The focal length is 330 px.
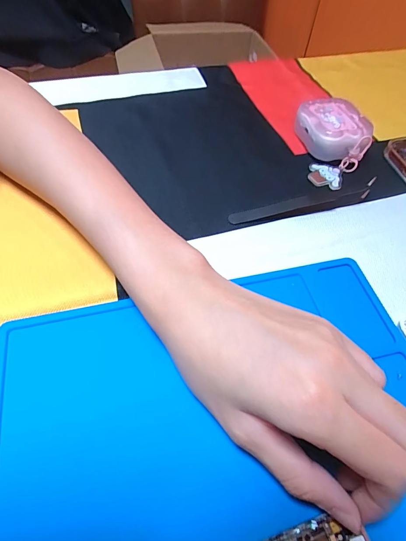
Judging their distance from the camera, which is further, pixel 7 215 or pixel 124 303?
pixel 7 215

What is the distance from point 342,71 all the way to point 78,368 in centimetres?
42.3

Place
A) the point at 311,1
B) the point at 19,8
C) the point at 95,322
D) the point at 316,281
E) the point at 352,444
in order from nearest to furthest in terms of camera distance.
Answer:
the point at 352,444, the point at 95,322, the point at 316,281, the point at 19,8, the point at 311,1

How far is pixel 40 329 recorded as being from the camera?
0.628ft

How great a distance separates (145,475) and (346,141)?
0.907 feet

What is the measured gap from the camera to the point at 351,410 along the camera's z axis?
0.404 feet

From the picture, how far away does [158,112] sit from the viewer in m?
0.347

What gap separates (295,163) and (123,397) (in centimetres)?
23.5

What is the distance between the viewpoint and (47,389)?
18.4cm

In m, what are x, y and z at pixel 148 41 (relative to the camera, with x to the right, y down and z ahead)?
(-0.142, -0.591, 0.853)

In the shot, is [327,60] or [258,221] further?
[327,60]

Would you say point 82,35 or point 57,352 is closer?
point 57,352

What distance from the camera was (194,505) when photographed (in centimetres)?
15.0

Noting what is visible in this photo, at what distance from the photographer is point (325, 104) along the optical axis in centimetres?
29.9

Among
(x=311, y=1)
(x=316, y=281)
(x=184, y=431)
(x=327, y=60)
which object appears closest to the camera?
(x=184, y=431)

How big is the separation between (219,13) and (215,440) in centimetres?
124.2

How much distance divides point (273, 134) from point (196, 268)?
19.9 cm

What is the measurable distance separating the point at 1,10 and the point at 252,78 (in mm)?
1142

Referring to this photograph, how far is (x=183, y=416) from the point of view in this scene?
0.570 ft

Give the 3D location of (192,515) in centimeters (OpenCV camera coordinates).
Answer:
(-0.5, 11.0, 14.8)

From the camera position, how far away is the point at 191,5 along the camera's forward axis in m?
0.980

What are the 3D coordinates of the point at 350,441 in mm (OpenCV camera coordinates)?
(53, 61, 118)

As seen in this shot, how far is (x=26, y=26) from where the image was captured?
107.6 centimetres
